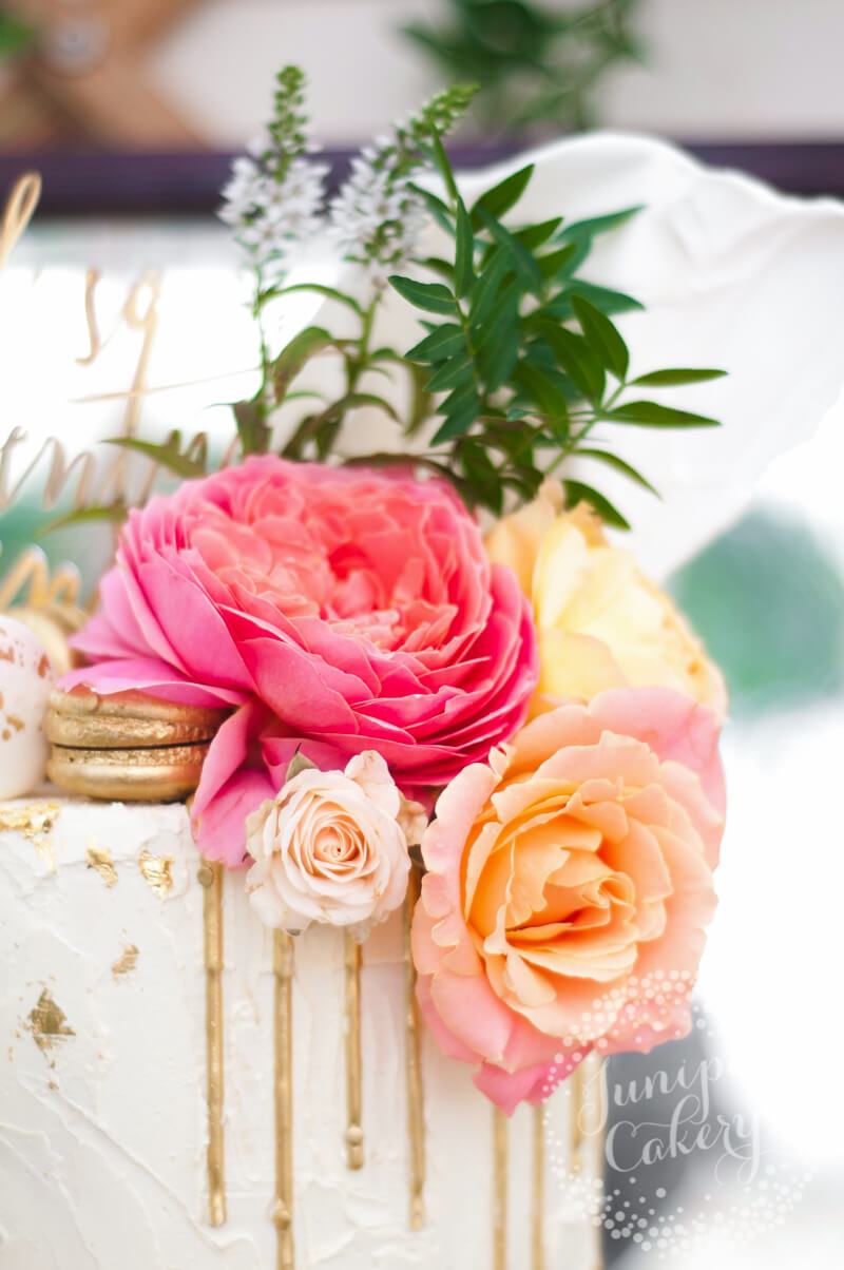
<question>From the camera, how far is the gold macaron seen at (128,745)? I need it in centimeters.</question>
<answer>40.0cm</answer>
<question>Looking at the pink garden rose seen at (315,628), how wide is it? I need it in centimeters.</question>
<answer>10.8cm</answer>
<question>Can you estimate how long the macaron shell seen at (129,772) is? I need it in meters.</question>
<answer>0.038m</answer>
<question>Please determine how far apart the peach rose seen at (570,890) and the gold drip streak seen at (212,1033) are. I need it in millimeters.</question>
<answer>98mm</answer>
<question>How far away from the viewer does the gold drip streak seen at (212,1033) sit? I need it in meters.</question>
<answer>0.401m</answer>
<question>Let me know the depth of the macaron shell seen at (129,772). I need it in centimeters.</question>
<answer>40.0cm</answer>
